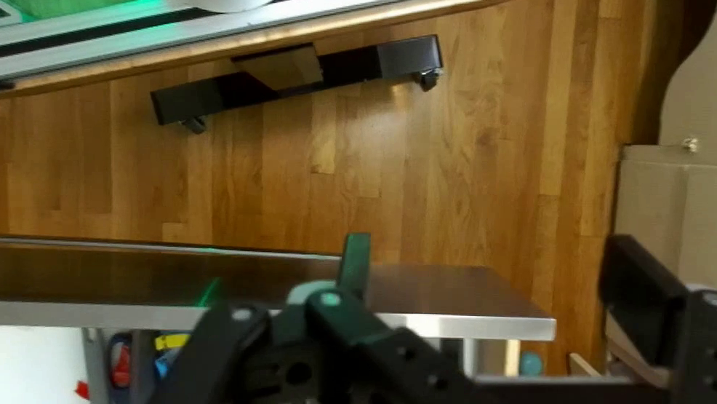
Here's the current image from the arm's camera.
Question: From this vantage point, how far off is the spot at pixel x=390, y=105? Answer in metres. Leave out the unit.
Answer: 1.276

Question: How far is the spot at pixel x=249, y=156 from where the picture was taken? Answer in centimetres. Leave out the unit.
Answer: 127.3

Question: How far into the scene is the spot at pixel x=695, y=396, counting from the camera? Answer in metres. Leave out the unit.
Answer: 0.079

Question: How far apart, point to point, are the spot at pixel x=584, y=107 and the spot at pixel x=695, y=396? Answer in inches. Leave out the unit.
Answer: 53.2

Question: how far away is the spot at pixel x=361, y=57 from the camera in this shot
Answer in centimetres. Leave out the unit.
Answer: 112.9

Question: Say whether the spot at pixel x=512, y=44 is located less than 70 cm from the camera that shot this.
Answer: nope

